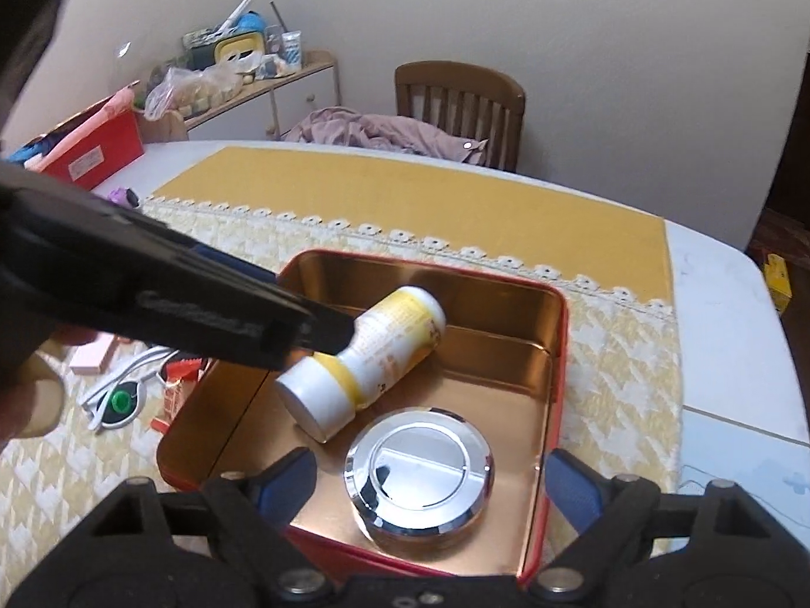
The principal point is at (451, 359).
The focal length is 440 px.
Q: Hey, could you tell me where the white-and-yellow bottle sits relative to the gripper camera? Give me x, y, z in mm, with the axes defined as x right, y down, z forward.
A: (-33, 2, 239)
